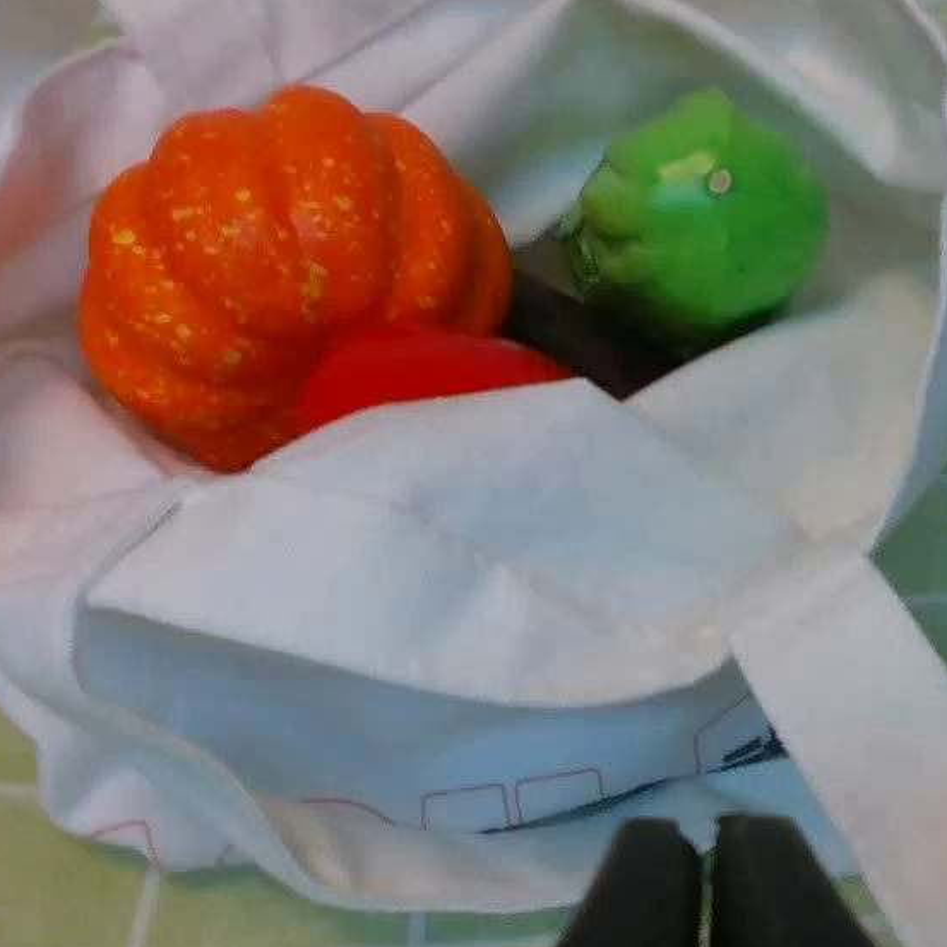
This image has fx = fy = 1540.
The green gourd would linger in the frame longest under a pan in which direction, left or right? Return JSON.
Answer: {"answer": "right"}
Would the green gourd mostly fit inside a crop of the image's right half? Return JSON.
Answer: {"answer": "yes"}
